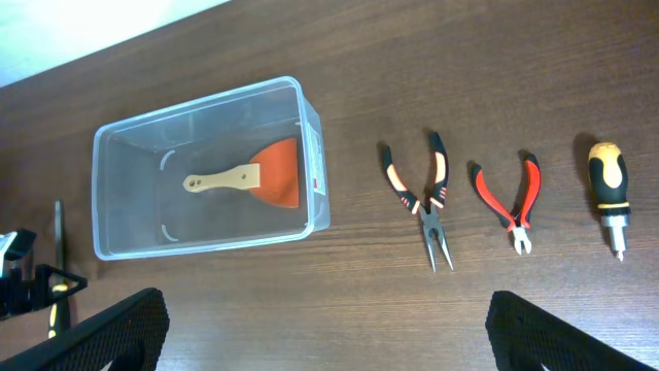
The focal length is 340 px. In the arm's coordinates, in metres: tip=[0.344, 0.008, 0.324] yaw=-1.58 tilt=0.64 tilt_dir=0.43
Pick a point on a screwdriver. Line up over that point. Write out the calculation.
Screwdriver: pixel (608, 170)
Spot straight below the gripper: (410, 250)
Gap right in the picture: about 0.199 m
Gap up in the picture: about 0.085 m
Picture right, in the arm's axes = (cos(yaw), sin(yaw)) = (cos(-1.58), sin(-1.58)) = (-0.009, -1.000)
Picture up, in the arm's axes = (-sin(yaw), cos(yaw)) = (1.000, -0.009)
Move = gap right * picture right + gap up * picture up = 0.199 * (-0.009, -1.000) + 0.085 * (1.000, -0.009) = (0.083, -0.200) m
New position = tip + move = (0.344, 0.008) + (0.083, -0.200) = (0.427, -0.192) m
Length of the move = sqrt(0.083^2 + (-0.200)^2) = 0.217 m
Lined up already (within 0.02 m)? 0.217 >= 0.02, so no
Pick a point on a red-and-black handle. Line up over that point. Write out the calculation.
Red-and-black handle: pixel (438, 199)
Spot straight below the gripper: (410, 250)
Gap right in the picture: about 0.035 m
Gap up in the picture: about 0.061 m
Picture right, in the arm's axes = (cos(yaw), sin(yaw)) = (cos(-1.58), sin(-1.58)) = (-0.009, -1.000)
Picture up, in the arm's axes = (-sin(yaw), cos(yaw)) = (1.000, -0.009)
Move = gap right * picture right + gap up * picture up = 0.035 * (-0.009, -1.000) + 0.061 * (1.000, -0.009) = (0.061, -0.036) m
New position = tip + move = (0.344, 0.008) + (0.061, -0.036) = (0.405, -0.028) m
Length of the move = sqrt(0.061^2 + (-0.036)^2) = 0.071 m
Lined up already (within 0.02 m)? 0.071 >= 0.02, so no
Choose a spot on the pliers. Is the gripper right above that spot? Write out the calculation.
Pliers: pixel (434, 228)
Spot straight below the gripper: (410, 250)
Gap right in the picture: about 0.029 m
Gap up in the picture: about 0.027 m
Picture right, in the arm's axes = (cos(yaw), sin(yaw)) = (cos(-1.58), sin(-1.58)) = (-0.009, -1.000)
Picture up, in the arm's axes = (-sin(yaw), cos(yaw)) = (1.000, -0.009)
Move = gap right * picture right + gap up * picture up = 0.029 * (-0.009, -1.000) + 0.027 * (1.000, -0.009) = (0.027, -0.029) m
New position = tip + move = (0.344, 0.008) + (0.027, -0.029) = (0.371, -0.021) m
Length of the move = sqrt(0.027^2 + (-0.029)^2) = 0.040 m
Lined up (within 0.02 m)? 0.040 >= 0.02, so no
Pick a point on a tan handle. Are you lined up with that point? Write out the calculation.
Tan handle: pixel (241, 178)
Spot straight below the gripper: (410, 250)
Gap right in the picture: about -0.229 m
Gap up in the picture: about 0.096 m
Picture right, in the arm's axes = (cos(yaw), sin(yaw)) = (cos(-1.58), sin(-1.58)) = (-0.009, -1.000)
Picture up, in the arm's axes = (-sin(yaw), cos(yaw)) = (1.000, -0.009)
Move = gap right * picture right + gap up * picture up = -0.229 * (-0.009, -1.000) + 0.096 * (1.000, -0.009) = (0.098, 0.228) m
New position = tip + move = (0.344, 0.008) + (0.098, 0.228) = (0.442, 0.236) m
Length of the move = sqrt(0.098^2 + 0.228^2) = 0.248 m
Lined up (within 0.02 m)? 0.248 >= 0.02, so no
